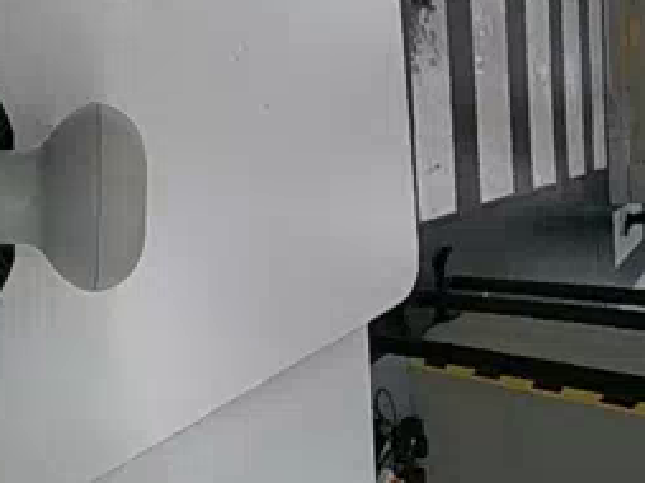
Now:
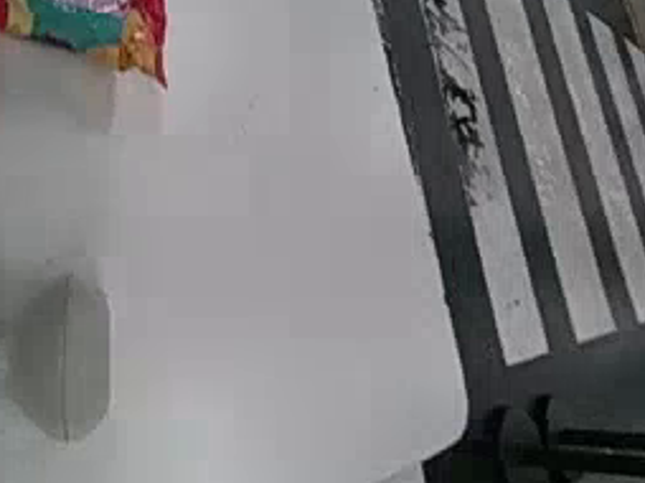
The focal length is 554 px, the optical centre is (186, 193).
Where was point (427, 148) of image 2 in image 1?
hidden
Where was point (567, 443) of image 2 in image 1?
[456, 287]
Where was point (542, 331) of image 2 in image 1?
[454, 192]
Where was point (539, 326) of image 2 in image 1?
[453, 188]
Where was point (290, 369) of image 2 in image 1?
[277, 234]
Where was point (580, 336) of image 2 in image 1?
[484, 198]
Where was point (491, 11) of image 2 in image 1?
out of view
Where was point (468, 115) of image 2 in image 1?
out of view
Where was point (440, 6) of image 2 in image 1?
out of view
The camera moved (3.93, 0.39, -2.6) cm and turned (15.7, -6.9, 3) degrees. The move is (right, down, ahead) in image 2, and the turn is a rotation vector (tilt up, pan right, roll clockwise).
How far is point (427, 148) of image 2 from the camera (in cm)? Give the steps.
In image 1: hidden, so can't triangulate
Depth ≈ 212.4 cm
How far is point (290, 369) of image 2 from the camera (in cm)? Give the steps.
In image 1: (277, 234)
Lens distortion: small
Without the rotation = (277, 234) rotated by (-15.7, 6.9, -3) degrees = (362, 390)
Disparity in x = 362 − 290 = 72 px
Pixels from centre = 362 − 186 = 176 px
Depth = (focal length × move right − pixels from centre × move ahead) / disparity = (554 × 3.93 − 176 × (-2.6)) / 72 = (2177.22 − (-457.6)) / 72 = 2634.82 / 72 = 36.6 cm
